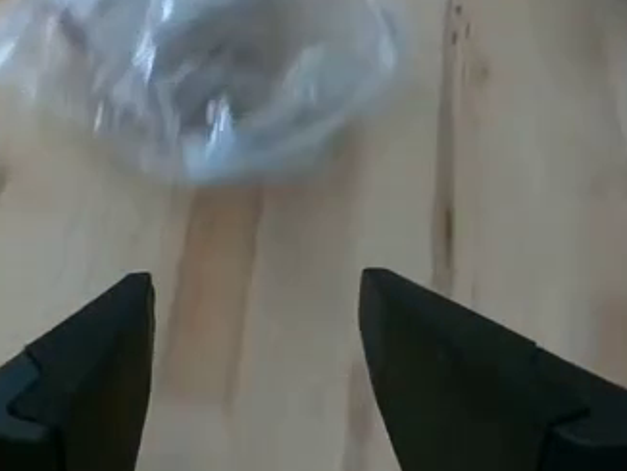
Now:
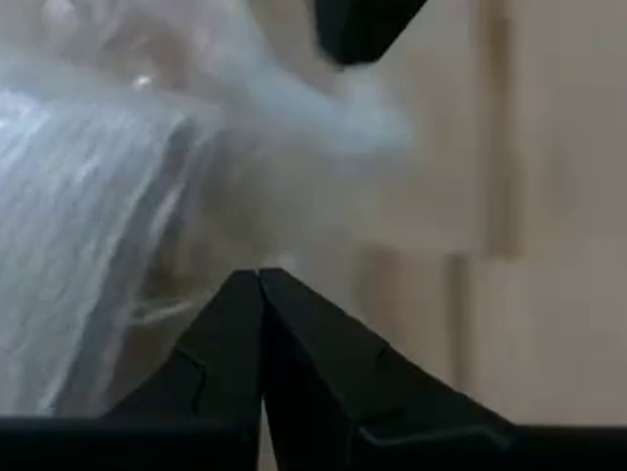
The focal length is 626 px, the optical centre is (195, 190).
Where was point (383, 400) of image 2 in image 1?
on the gripper
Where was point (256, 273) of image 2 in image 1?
on the gripper
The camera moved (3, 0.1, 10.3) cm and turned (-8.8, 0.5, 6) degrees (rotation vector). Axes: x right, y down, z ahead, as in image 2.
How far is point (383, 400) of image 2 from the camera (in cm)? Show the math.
Same point in image 1: it moves with the camera, so can't triangulate
Depth by eye ~ 6.2 cm
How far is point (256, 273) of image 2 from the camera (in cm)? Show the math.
Same point in image 1: it moves with the camera, so can't triangulate
Depth by eye ~ 10.4 cm
